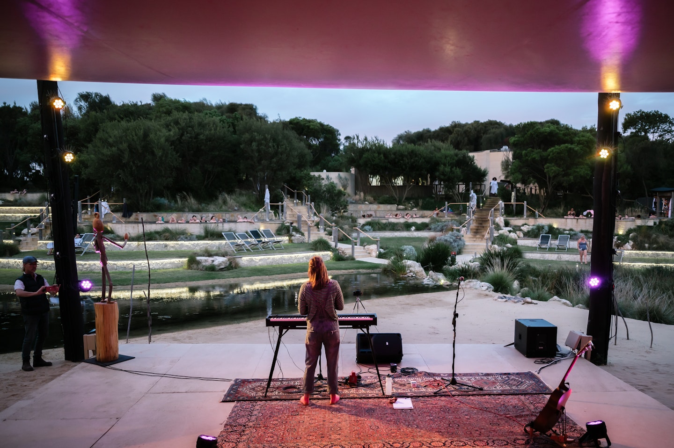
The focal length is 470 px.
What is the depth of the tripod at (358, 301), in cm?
587.7
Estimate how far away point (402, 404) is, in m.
4.551
